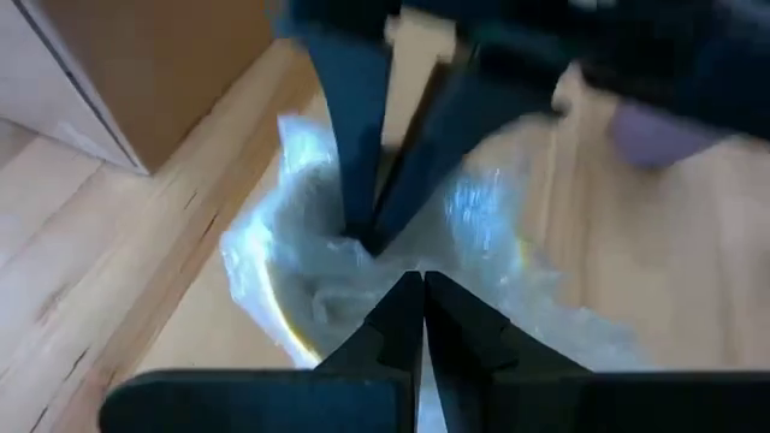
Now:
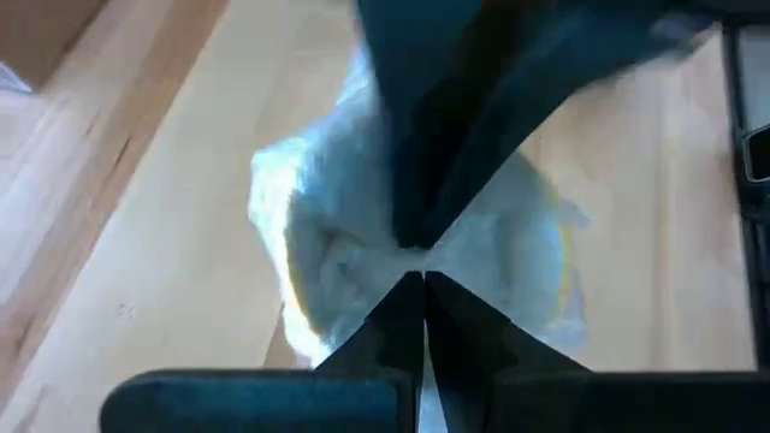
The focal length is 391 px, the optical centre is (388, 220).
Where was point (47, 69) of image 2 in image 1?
[163, 155]
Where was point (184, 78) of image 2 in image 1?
[268, 164]
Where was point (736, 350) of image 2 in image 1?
out of view
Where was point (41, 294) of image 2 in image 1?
[129, 345]
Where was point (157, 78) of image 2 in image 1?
[246, 164]
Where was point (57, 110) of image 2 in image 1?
[164, 189]
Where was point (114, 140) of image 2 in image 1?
[206, 213]
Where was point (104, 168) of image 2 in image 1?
[194, 237]
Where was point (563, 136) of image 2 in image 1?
[613, 222]
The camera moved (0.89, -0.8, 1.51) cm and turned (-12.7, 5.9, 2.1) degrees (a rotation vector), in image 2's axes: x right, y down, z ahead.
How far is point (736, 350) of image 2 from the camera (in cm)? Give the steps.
Same point in image 1: out of view, so can't triangulate
Depth ≈ 26.2 cm
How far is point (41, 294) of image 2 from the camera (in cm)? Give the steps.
Same point in image 1: (129, 345)
Lens distortion: small
Corrected for the turn = (129, 345) rotated by (12.7, -5.9, -2.1) degrees = (85, 270)
Disparity in x = 85 − 41 = 44 px
Pixels from centre = 85 − 388 = -303 px
Depth = (focal length × move right − pixels from centre × move ahead) / disparity = (391 × 0.89 − (-303) × 1.51) / 44 = (347.99 − (-457.53)) / 44 = 805.52 / 44 = 18.3 cm
